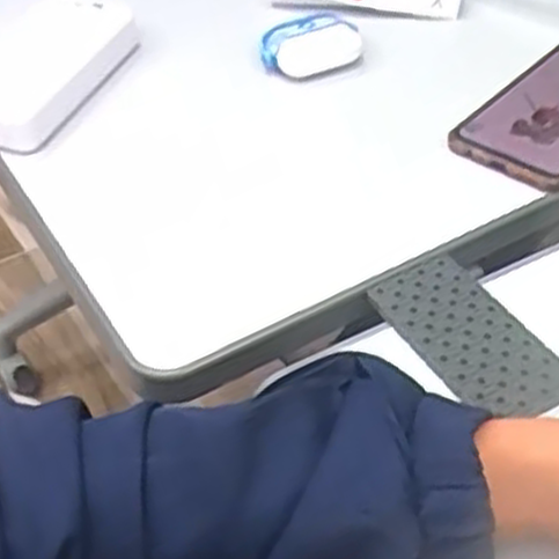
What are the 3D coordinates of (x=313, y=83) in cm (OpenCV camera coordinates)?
(2.3, -13.5, 62.1)

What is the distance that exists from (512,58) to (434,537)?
17.12 inches

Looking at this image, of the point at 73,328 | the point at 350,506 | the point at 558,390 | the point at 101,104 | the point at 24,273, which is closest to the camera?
the point at 350,506

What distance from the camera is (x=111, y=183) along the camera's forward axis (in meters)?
0.648

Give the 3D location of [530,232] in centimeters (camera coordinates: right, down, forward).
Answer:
(13.7, -2.6, 49.6)

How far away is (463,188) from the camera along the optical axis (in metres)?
0.666

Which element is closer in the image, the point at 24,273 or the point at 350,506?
the point at 350,506

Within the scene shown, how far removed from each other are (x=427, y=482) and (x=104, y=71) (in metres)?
0.388

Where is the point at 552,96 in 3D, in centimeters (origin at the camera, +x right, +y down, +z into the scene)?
(16.8, -11.3, 55.4)

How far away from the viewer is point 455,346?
42.7 cm

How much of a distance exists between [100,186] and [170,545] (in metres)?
0.351

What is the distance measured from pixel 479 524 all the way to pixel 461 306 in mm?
156

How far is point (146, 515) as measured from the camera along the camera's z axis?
13.15 inches

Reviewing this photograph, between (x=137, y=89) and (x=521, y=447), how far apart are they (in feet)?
1.319

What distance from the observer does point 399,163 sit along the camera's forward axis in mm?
661

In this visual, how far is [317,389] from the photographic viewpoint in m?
0.346

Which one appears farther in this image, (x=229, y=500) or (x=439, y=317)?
(x=439, y=317)

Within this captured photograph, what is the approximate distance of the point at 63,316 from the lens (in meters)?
1.213

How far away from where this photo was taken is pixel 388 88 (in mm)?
631

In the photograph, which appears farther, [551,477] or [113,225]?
[113,225]

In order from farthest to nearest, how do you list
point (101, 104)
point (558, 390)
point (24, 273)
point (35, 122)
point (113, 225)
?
point (24, 273) → point (113, 225) → point (101, 104) → point (35, 122) → point (558, 390)

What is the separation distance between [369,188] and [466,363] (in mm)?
283

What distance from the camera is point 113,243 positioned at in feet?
2.199
